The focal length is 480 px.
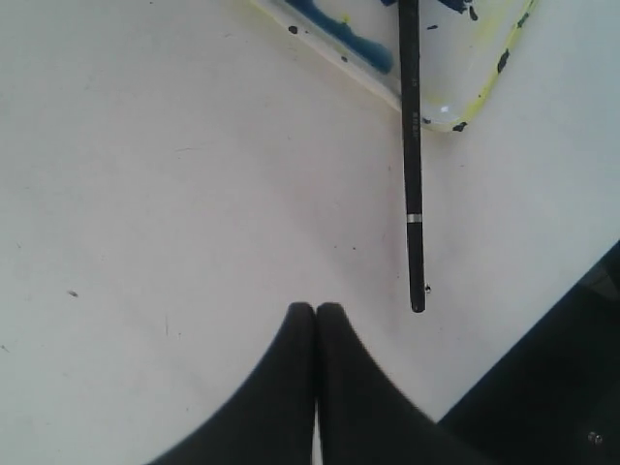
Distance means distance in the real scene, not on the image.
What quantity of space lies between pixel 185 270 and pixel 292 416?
208mm

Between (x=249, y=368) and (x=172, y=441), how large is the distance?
0.055m

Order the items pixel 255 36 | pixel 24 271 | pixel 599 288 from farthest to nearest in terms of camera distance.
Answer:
1. pixel 599 288
2. pixel 255 36
3. pixel 24 271

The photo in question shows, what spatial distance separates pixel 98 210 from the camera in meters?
0.254

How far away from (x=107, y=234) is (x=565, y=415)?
330 mm

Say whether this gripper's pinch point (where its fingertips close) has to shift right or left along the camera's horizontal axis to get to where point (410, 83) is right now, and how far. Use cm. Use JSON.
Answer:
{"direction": "right", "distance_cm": 5.8}

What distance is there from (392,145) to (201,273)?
0.142m

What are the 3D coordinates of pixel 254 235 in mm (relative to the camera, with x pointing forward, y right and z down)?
(277, -32, 15)

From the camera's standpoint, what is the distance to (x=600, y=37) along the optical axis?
35.0 centimetres

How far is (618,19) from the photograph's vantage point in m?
0.355

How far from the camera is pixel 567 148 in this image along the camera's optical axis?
34.1cm

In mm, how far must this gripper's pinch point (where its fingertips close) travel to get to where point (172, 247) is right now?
164

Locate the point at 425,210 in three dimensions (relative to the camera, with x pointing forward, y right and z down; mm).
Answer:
(309, 76, 0)

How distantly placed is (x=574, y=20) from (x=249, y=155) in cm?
25.6

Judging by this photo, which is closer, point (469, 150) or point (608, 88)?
point (469, 150)

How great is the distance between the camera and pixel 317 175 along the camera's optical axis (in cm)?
28.8

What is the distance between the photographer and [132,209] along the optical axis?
258mm

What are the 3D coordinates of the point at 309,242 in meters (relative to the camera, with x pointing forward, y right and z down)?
(0.287, 0.001, 0.019)

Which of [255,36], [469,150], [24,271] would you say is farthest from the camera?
[469,150]

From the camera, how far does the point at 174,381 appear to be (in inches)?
10.43

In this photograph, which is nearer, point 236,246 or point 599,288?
point 236,246

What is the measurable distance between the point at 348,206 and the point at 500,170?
11.3 cm

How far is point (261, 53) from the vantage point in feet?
0.912

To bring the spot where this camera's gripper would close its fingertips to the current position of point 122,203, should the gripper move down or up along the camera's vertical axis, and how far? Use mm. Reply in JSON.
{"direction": "up", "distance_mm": 36}

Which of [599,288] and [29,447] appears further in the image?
[599,288]

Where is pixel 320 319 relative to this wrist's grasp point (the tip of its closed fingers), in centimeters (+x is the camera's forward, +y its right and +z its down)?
(-1.7, 0.1, -0.9)

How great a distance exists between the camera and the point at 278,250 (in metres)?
0.281
